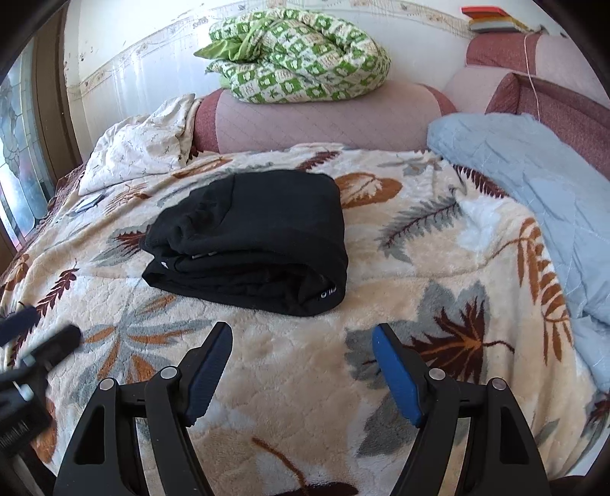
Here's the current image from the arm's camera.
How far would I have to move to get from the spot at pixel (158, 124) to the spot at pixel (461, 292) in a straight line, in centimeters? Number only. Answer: 77.0
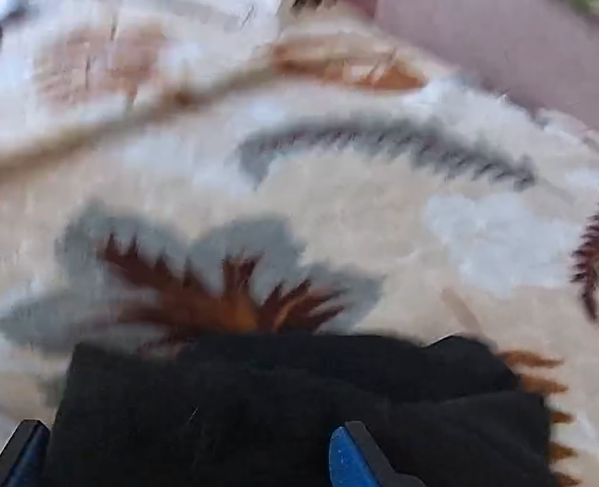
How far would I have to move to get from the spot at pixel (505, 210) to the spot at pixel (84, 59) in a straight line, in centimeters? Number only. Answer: 32.5
